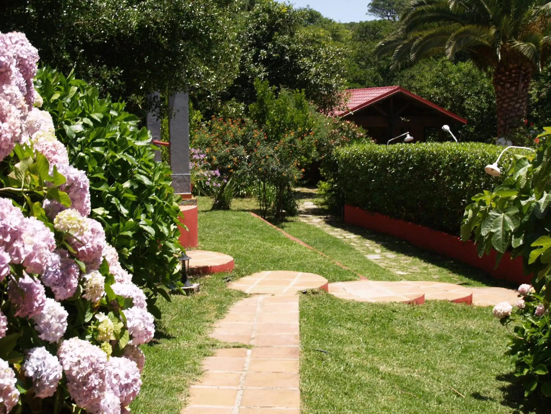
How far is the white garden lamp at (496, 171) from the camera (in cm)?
437.5
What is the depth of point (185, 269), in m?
6.582
